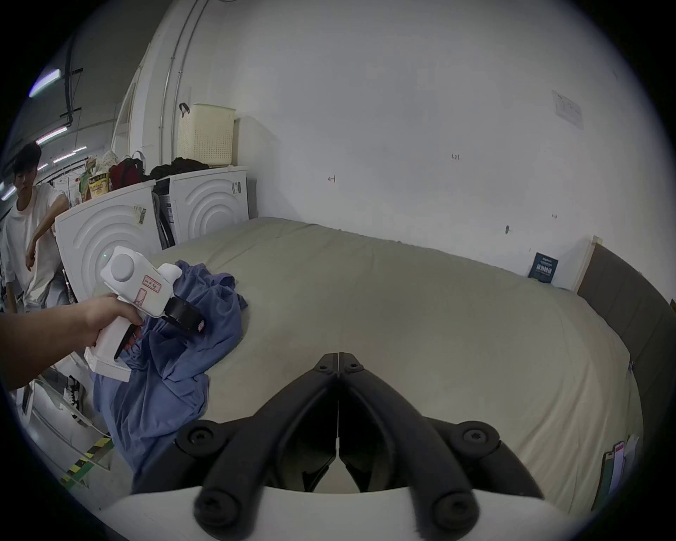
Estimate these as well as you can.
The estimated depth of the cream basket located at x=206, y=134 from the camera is 94.2 cm.
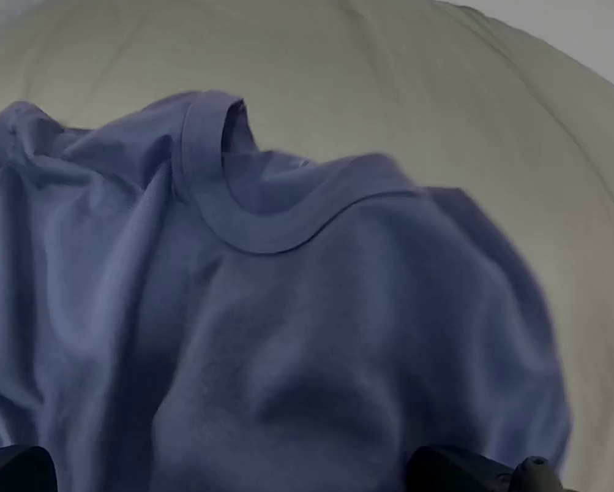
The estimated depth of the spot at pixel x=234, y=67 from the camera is 25.5 cm.
